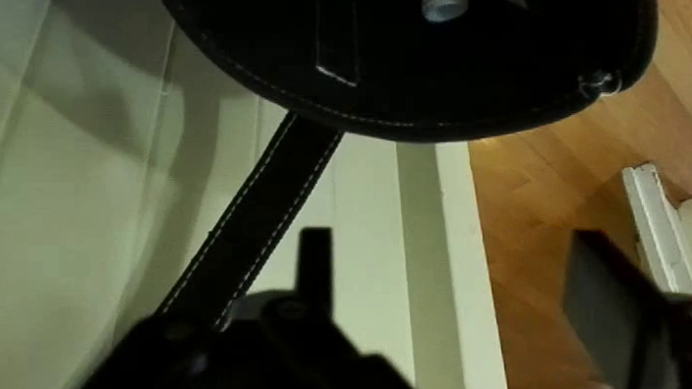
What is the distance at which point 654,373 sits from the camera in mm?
131

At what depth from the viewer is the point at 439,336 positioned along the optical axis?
22.22 inches

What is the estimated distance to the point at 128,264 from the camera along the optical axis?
38.9 centimetres

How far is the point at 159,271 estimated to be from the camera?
406 mm

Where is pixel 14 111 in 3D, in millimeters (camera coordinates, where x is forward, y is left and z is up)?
(366, 171, 43)

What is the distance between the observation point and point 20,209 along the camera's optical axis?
34.8cm

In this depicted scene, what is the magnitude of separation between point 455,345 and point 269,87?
0.303m

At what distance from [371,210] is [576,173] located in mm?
1023

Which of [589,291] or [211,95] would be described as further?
[211,95]

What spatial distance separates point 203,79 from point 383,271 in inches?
8.60

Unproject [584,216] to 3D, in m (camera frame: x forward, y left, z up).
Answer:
(1.652, -0.536, -0.050)

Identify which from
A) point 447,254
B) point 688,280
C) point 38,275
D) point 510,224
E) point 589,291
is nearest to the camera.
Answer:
point 589,291

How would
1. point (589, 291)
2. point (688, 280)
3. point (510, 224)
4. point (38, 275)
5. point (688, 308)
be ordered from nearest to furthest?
point (688, 308), point (589, 291), point (38, 275), point (688, 280), point (510, 224)

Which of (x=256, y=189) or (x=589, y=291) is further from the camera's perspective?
(x=256, y=189)

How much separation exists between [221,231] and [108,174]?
8.6cm

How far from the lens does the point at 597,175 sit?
1540 mm

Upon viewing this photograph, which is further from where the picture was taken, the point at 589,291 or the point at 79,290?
the point at 79,290

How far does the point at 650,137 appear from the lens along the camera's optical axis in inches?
57.08

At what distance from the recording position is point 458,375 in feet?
1.757

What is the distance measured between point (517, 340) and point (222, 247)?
190.3cm

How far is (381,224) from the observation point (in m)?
0.625

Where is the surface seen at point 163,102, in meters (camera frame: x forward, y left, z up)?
(0.461, 0.118, 0.059)

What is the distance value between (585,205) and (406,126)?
4.495 ft
